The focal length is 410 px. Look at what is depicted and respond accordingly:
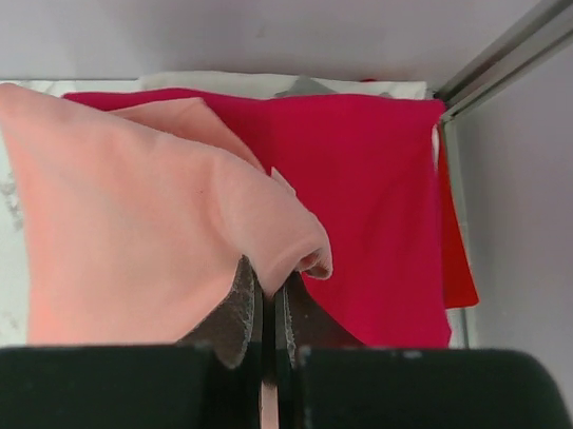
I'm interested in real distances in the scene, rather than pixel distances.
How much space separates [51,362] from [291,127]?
0.772 ft

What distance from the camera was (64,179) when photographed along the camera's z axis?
0.177 metres

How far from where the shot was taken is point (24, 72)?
36.1 cm

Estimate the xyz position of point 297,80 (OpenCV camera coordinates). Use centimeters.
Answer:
(1.0, -12.2, 37.4)

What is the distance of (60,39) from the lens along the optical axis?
316 millimetres

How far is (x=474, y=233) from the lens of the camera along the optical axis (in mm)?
432

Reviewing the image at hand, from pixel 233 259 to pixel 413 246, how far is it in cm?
17.4

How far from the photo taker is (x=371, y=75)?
41.1cm

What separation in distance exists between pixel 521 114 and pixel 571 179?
79 mm

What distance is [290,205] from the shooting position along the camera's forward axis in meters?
0.137

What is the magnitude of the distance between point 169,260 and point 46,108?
0.289ft

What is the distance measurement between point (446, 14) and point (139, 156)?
272mm

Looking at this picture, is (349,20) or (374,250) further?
(349,20)

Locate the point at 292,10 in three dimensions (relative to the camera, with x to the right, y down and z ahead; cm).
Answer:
(0.5, -15.0, 30.0)

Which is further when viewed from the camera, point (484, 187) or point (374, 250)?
point (484, 187)

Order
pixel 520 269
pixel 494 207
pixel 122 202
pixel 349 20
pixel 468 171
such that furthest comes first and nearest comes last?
pixel 468 171 > pixel 494 207 > pixel 520 269 > pixel 349 20 > pixel 122 202

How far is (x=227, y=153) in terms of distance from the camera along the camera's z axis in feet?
0.507

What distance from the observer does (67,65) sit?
1.165 feet

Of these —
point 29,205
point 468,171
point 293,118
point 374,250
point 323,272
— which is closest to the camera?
point 323,272

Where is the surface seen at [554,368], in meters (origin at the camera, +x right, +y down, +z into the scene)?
(0.216, 0.124, 0.334)

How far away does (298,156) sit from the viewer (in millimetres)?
260

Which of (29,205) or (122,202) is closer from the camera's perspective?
(122,202)

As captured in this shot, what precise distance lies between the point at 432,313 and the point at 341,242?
86 mm
